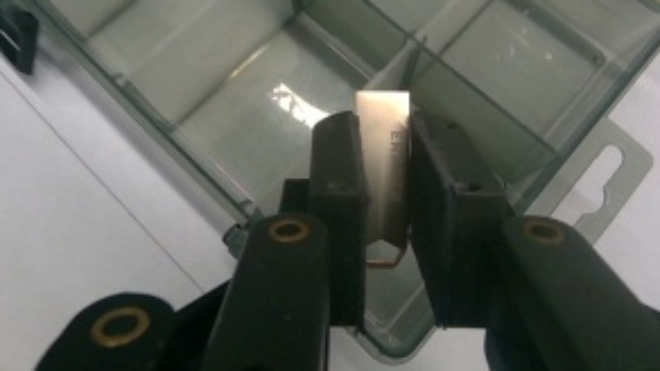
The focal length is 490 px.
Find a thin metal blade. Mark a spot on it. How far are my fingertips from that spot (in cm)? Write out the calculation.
Where the fingertips would meet: pixel (377, 159), depth ≈ 11.2 cm
Thin metal blade: pixel (380, 157), depth ≈ 9.6 cm
Forward = object depth - fingertip depth = 9.6 - 11.2 = -1.6 cm
Right of the fingertips ≈ 0.0 cm
Down from the fingertips ≈ -0.1 cm
Distance = √(forward² + right² + down²) = √((-1.6)² + 0.0² + (-0.1)²) = 1.6 cm
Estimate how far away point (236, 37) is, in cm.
15.6
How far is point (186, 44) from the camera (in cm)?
13.7
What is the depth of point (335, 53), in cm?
17.5
